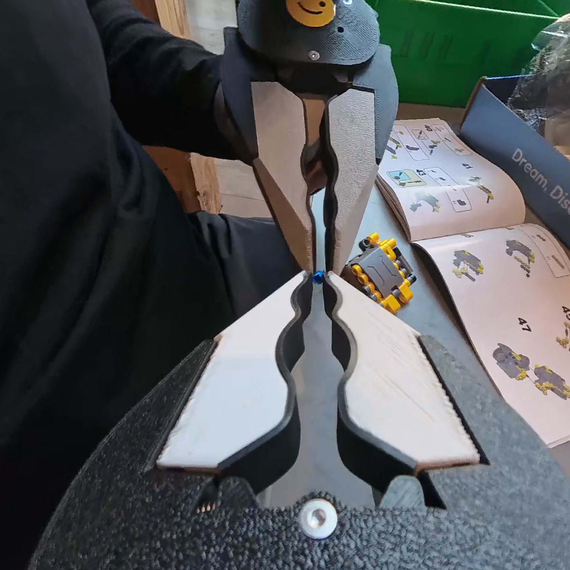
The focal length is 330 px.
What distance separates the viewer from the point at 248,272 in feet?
1.152

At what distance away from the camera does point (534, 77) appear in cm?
31.4

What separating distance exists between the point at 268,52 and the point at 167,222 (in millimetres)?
125

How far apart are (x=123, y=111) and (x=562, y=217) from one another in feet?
1.385

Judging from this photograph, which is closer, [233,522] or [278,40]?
[233,522]

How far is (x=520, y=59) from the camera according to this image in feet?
1.239

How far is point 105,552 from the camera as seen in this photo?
0.051m

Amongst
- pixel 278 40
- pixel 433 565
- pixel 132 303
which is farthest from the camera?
pixel 132 303

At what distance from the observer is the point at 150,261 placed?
0.220 metres

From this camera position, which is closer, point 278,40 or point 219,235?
point 278,40

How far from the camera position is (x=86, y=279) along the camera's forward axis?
181mm

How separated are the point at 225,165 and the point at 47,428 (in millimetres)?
1398

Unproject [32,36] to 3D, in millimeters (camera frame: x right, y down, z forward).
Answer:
(-109, -108, 168)

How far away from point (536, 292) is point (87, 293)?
0.315 metres

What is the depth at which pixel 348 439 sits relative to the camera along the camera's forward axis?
0.224 feet

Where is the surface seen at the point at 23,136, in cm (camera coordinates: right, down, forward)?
(-11.0, -6.2, 16.0)

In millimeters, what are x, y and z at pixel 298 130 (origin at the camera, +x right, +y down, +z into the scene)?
(8, -74, 167)

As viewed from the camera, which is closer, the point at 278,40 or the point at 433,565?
the point at 433,565

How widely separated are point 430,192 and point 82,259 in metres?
0.279

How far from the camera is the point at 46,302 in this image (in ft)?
0.543

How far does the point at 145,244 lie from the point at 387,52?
17.8 cm

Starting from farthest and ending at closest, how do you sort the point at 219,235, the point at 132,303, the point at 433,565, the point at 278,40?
the point at 219,235, the point at 132,303, the point at 278,40, the point at 433,565

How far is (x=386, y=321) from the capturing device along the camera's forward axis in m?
0.100
